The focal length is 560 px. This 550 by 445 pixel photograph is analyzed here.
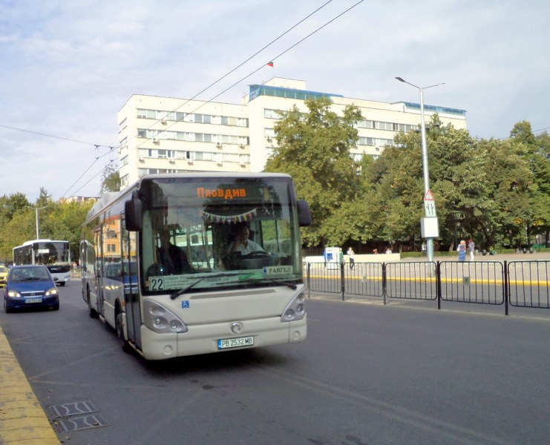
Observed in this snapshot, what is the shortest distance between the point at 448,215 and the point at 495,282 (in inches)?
1506

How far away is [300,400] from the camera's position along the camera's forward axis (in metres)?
6.09

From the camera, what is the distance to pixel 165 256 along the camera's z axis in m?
7.31

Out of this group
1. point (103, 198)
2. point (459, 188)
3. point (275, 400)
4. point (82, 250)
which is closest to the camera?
point (275, 400)

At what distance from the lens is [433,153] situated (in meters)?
49.9

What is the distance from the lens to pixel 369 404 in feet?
19.1

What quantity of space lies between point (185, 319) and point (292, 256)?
1727 mm

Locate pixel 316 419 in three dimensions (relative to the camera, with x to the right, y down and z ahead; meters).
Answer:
(0.40, 1.89, 5.41)

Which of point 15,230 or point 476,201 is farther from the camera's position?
point 15,230

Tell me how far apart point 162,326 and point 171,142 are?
66067 mm

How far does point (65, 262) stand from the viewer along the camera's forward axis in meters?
36.3

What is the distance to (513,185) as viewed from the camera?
56.6 metres

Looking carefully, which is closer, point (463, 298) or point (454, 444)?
point (454, 444)

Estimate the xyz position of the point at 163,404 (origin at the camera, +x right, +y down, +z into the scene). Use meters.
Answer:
(-1.23, 2.01, 6.21)

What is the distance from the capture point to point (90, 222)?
1486cm

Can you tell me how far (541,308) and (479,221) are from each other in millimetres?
41143

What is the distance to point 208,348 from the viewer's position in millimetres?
7328

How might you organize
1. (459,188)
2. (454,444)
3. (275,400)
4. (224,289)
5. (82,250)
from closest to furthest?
(454,444) < (275,400) < (224,289) < (82,250) < (459,188)

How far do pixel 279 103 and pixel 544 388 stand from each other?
69.1 meters

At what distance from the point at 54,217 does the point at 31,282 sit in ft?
213

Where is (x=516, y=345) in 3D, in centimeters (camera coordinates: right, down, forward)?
(381, 195, 889)

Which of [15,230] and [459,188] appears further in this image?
[15,230]

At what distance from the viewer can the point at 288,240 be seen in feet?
26.0
